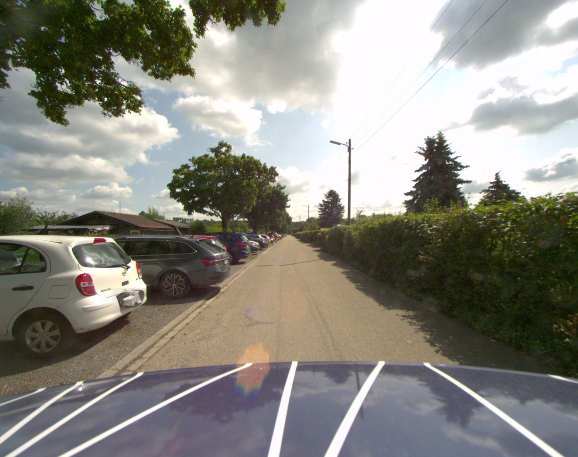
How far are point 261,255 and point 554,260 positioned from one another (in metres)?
16.4

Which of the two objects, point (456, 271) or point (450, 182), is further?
point (450, 182)

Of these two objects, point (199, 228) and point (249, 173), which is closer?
point (249, 173)

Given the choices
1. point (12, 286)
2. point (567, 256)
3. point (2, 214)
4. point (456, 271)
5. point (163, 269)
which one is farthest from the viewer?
point (2, 214)

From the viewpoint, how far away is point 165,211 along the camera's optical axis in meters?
59.4

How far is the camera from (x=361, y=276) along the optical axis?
9.27m

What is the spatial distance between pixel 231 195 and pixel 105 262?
396 inches

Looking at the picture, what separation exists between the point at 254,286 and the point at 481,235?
6126 mm

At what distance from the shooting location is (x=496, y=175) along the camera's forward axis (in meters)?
34.2

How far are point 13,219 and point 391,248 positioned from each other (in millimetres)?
18466

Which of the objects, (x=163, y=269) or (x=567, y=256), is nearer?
(x=567, y=256)

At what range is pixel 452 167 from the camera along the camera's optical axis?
91.9 feet

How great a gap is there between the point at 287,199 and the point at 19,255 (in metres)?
26.4

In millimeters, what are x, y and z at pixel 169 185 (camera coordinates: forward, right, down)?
(14772, -6723, -2415)

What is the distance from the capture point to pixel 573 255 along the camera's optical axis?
256 centimetres

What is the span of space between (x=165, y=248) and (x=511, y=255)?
6.55m

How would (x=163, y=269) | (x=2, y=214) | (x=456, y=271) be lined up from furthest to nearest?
(x=2, y=214) → (x=163, y=269) → (x=456, y=271)

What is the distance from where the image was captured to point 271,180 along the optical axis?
16384 millimetres

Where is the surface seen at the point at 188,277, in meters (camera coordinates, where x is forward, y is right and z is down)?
(5.89, -2.29, 1.11)

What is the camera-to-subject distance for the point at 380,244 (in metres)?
7.79

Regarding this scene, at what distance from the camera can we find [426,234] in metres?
5.69

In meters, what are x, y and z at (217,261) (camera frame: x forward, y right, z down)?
(6.35, -1.75, 0.81)

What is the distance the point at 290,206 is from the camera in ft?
97.7
